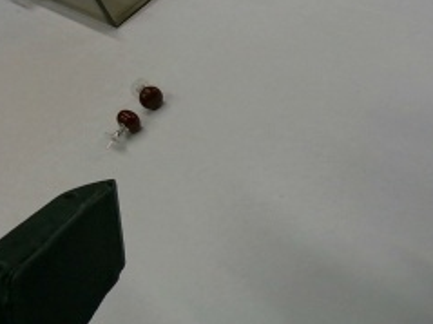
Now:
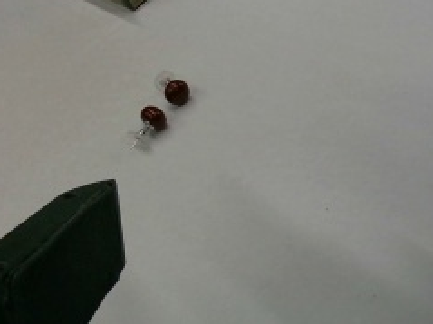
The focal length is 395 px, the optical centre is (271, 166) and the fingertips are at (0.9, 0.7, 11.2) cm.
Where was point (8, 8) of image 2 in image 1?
[3, 29]
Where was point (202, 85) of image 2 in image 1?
[175, 92]
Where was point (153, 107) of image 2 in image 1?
[127, 111]
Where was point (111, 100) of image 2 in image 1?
[92, 107]
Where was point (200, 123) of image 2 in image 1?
[173, 126]
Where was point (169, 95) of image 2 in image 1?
[143, 100]
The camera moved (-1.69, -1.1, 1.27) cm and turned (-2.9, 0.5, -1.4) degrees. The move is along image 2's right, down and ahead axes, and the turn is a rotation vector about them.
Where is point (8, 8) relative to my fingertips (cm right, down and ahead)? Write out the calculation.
In image 1: (3, 29)
Lens distortion: small
Without the rotation = (3, 29) rotated by (2.9, -0.5, 1.4) degrees = (-4, -2)
Shift in x = -4 - 8 = -12 px
Pixels from centre = -4 - 271 = -275 px
Depth = (focal length × move right - pixels from centre × move ahead) / shift = (395 × (-1.69) - (-275) × 1.27) / (-12) = (-667.55 - (-349.25)) / (-12) = -318.3 / (-12) = 26.5 cm
Right of the camera ≈ -17.8 cm
Down from the camera ≈ -10.8 cm
Offset = (right, down, depth) - fingertips = (-17.8, -10.8, 26.5) - (0.9, 0.7, 11.2) = (-18.7, -11.5, 15.3) cm
Would the fingertips close on that exact spot? no
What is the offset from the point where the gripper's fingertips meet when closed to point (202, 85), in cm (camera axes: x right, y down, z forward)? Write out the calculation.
In image 1: (175, 92)
Lens distortion: small
Without the rotation = (175, 92) rotated by (2.9, -0.5, 1.4) degrees = (172, 68)
Shift in x = 172 - 202 = -30 px
Pixels from centre = 172 - 271 = -99 px
Depth = (focal length × move right - pixels from centre × move ahead) / shift = (395 × (-1.69) - (-99) × 1.27) / (-30) = (-667.55 - (-125.73)) / (-30) = -541.82 / (-30) = 18.1 cm
Right of the camera = (x - centre x) × depth / focal length = (202 - 271) × 18.1 / 395 = -3.2 cm
Down from the camera = (y - centre y) × depth / focal length = (85 - 166) × 18.1 / 395 = -3.7 cm
Offset = (right, down, depth) - fingertips = (-3.2, -3.7, 18.1) - (0.9, 0.7, 11.2) = (-4.1, -4.4, 6.9) cm
Would the fingertips close on that exact spot? no
